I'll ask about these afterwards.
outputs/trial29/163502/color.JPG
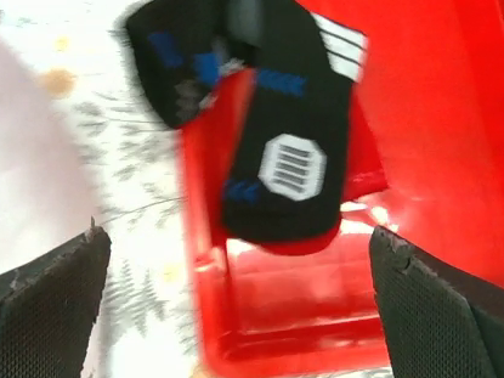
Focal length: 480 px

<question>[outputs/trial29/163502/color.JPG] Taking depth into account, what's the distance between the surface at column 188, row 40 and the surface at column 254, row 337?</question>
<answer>21.9 centimeters</answer>
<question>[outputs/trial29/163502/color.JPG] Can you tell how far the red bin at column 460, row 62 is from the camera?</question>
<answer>40.3 centimeters</answer>
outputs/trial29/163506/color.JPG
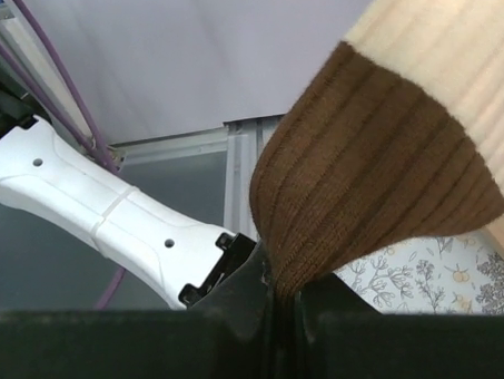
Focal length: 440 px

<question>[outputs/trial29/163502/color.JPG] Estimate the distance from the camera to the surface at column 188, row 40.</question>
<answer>31.2 centimeters</answer>
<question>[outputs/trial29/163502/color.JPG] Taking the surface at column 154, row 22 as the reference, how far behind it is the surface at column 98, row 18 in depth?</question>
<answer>13.7 centimeters</answer>
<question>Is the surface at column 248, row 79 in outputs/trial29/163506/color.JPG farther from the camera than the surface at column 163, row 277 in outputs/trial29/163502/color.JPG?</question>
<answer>yep</answer>
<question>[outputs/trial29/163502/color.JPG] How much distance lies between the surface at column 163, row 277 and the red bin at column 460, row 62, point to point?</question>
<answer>30.6 centimeters</answer>
